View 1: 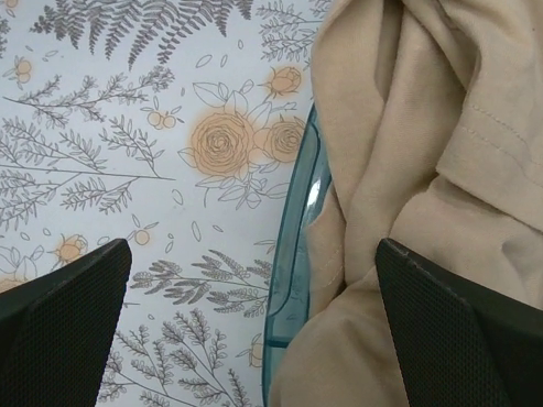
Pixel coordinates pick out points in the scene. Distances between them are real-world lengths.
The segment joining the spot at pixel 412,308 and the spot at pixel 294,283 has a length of 6 centimetres.
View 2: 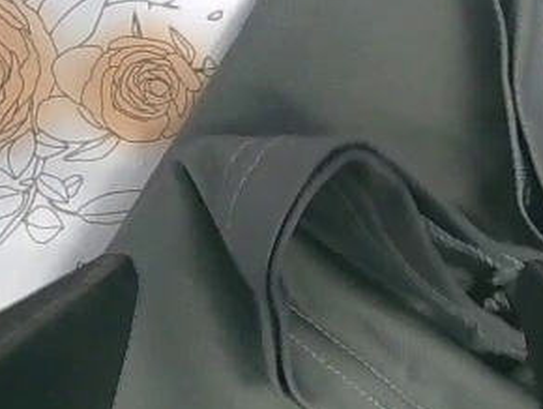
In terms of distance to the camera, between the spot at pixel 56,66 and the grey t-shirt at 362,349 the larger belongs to the grey t-shirt at 362,349.
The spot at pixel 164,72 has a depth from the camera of 18 centimetres.
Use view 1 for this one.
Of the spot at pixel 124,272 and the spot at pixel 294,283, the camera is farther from the spot at pixel 294,283.
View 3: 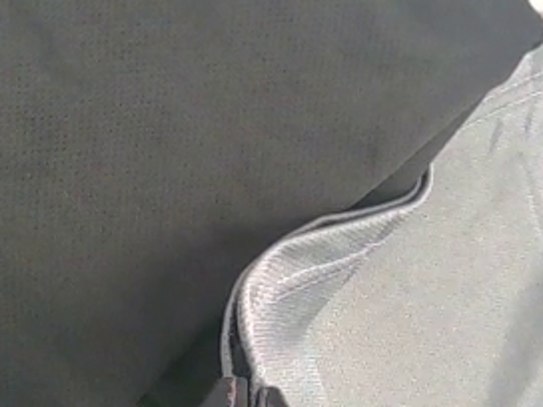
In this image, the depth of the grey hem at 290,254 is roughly 21 centimetres.
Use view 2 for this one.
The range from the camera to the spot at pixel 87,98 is 18 centimetres.
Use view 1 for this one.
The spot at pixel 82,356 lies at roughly 11 centimetres from the camera.
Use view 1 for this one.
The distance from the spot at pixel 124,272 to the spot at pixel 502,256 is 13 centimetres.
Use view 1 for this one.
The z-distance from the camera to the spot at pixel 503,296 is 10 centimetres.
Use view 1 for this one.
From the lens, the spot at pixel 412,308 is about 12 centimetres away.
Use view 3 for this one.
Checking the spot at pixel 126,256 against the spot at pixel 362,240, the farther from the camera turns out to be the spot at pixel 362,240.
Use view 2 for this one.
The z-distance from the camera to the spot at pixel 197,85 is 18 centimetres.
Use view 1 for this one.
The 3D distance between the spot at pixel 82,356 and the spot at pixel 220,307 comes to 15 centimetres.
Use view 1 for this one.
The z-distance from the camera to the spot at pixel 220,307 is 26 centimetres.
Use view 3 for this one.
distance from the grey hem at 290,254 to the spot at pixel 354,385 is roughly 8 centimetres
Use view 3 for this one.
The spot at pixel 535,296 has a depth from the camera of 29 centimetres.
